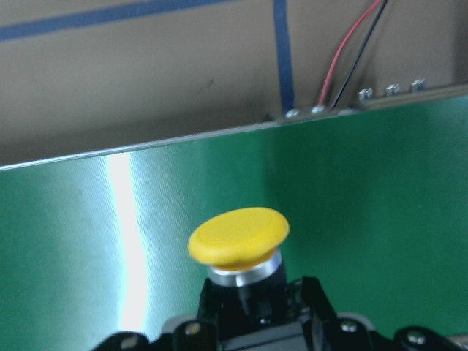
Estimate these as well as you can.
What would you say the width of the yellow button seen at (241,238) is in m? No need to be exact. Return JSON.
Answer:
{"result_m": 0.04}
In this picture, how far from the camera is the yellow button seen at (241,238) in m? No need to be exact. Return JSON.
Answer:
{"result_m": 0.14}
